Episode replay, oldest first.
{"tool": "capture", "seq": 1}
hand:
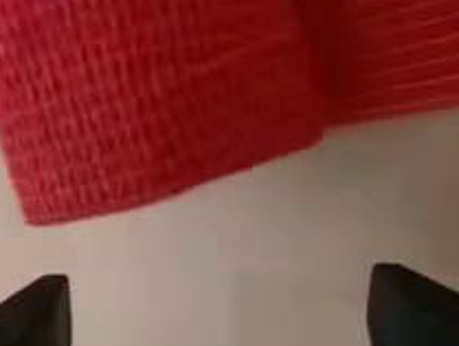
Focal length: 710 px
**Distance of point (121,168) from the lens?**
3.5 inches

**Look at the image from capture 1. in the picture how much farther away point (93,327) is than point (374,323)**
2.4 inches

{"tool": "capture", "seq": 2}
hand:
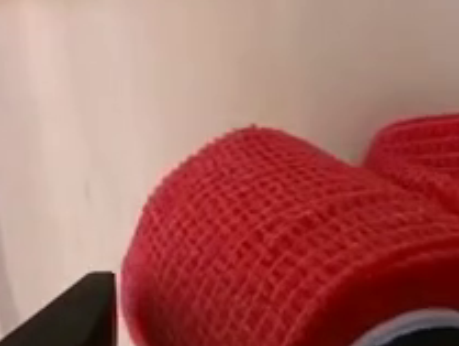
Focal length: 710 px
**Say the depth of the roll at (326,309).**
3.0 inches

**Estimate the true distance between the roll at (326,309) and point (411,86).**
2.2 inches

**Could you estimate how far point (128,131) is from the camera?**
6.8 inches

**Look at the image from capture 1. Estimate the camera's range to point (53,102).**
3.5 inches

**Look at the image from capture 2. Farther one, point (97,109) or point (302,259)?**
Point (97,109)

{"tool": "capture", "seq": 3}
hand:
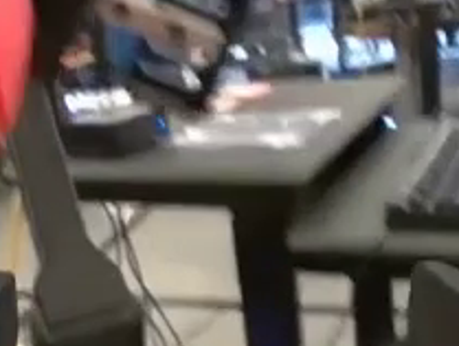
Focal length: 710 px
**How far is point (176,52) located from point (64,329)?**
12.3 inches

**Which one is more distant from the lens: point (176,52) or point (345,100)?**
Point (345,100)

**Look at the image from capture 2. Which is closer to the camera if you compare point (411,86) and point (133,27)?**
Point (411,86)

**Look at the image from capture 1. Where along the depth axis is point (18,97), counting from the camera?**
3.6 inches

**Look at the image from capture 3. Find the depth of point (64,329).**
19.7 inches

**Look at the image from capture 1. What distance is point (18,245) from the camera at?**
6.8 inches

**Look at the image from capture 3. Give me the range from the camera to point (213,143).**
38.6 inches

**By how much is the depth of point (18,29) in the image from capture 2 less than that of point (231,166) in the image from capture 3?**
27.0 inches

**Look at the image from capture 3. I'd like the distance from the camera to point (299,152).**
35.5 inches

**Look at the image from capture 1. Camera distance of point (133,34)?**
3.4 inches

